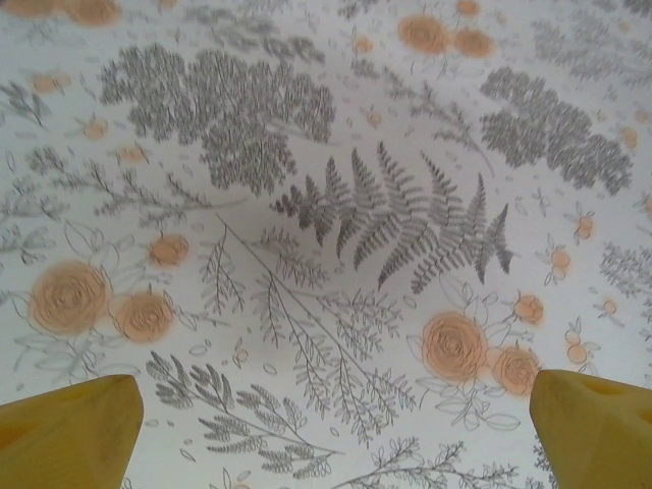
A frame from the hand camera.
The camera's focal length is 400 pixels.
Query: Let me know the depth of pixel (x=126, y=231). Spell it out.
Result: nine inches
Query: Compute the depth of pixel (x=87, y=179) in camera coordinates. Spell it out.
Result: nine inches
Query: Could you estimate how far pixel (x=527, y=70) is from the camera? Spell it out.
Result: twelve inches
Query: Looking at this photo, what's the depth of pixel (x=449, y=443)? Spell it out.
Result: eight inches
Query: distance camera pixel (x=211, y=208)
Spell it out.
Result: nine inches
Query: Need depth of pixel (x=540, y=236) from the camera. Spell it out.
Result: ten inches
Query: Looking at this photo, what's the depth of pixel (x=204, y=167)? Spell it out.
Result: ten inches
